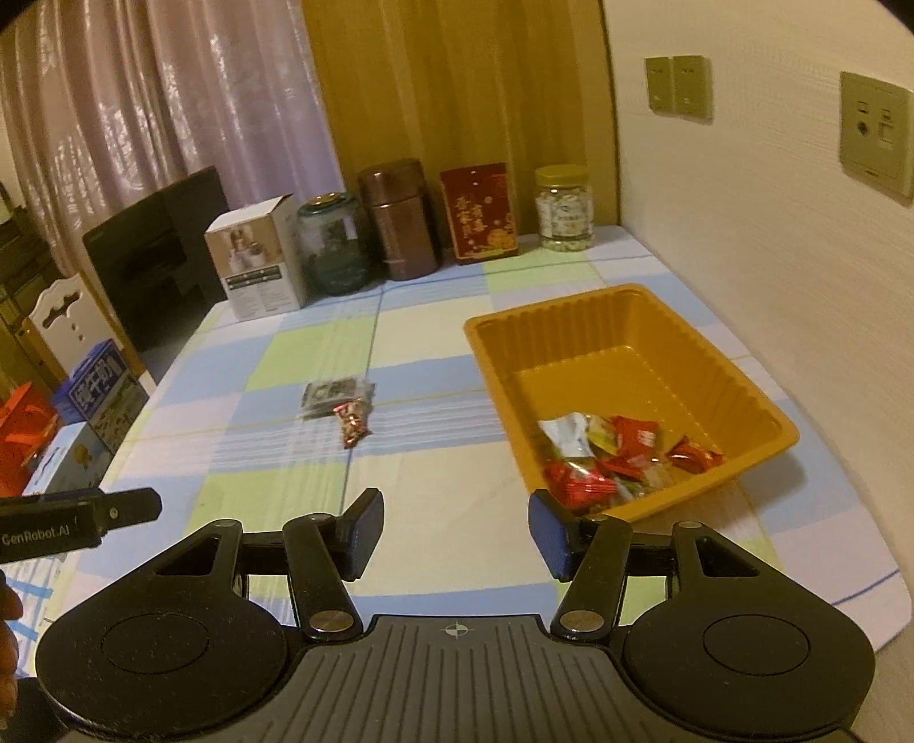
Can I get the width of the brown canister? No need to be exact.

90 mm

